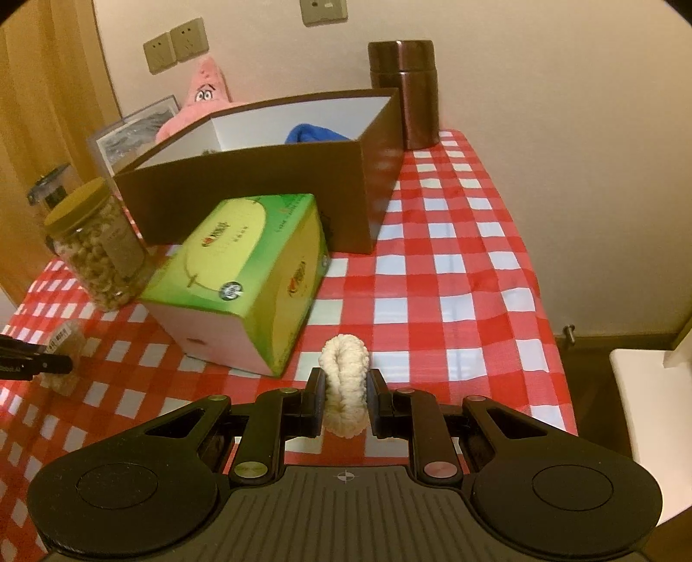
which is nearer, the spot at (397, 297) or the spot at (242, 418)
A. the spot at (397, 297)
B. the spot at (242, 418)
B
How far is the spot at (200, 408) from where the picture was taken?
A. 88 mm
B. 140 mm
A
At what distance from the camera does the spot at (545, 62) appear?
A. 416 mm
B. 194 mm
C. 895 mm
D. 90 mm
A
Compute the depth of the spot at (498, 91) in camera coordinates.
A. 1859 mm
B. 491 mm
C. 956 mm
B
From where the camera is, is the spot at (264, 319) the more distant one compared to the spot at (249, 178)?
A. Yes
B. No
B
